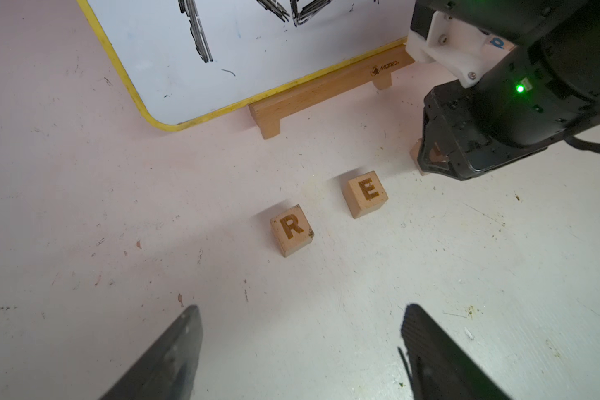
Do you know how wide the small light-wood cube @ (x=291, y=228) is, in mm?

30 millimeters

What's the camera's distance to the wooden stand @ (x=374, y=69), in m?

0.29 meters

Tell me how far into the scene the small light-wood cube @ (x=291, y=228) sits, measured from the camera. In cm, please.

24 centimeters

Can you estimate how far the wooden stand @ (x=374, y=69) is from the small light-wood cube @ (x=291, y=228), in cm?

17 centimeters

